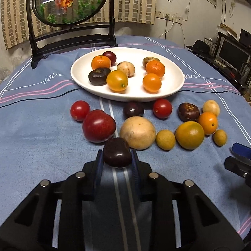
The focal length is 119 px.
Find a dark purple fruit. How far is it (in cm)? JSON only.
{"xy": [117, 153], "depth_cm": 10.8}
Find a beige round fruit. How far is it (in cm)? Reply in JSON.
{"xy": [137, 132], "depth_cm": 13.2}
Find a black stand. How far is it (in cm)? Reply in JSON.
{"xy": [72, 39], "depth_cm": 38.0}
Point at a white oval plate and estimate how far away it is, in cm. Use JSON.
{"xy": [82, 77], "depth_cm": 23.4}
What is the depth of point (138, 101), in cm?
17.6
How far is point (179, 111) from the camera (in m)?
0.178
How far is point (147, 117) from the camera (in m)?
0.182
